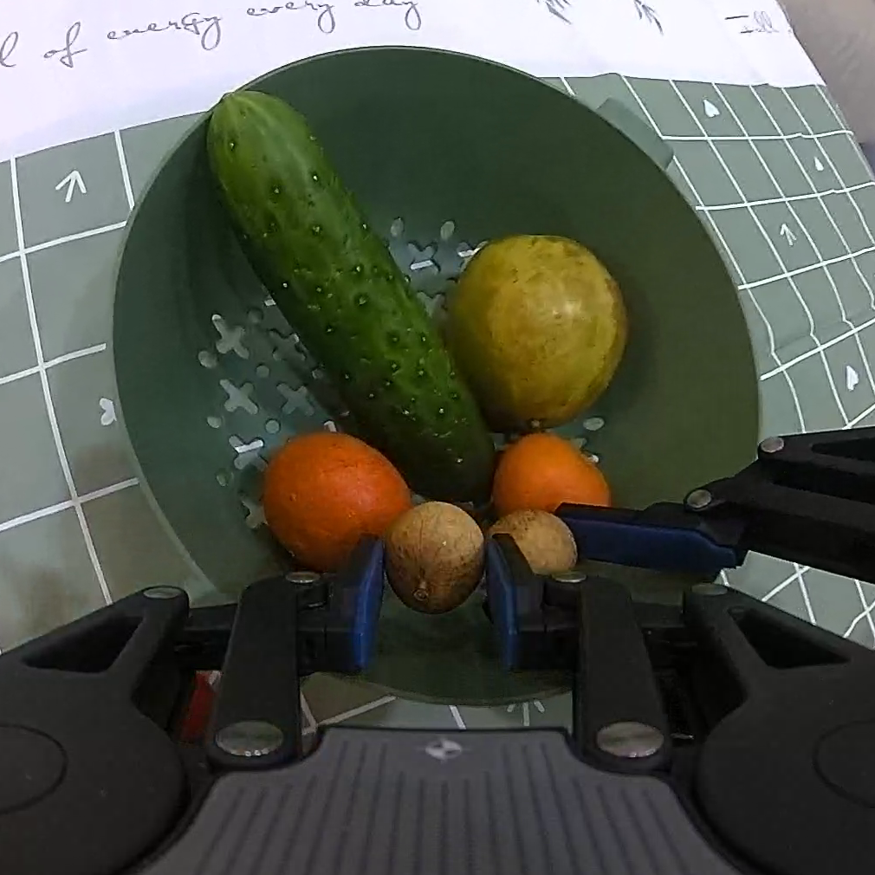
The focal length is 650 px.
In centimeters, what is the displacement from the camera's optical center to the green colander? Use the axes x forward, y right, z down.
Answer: [21.0, 9.0, -5.7]
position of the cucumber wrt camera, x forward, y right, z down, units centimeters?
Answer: [17.3, -2.7, -2.8]
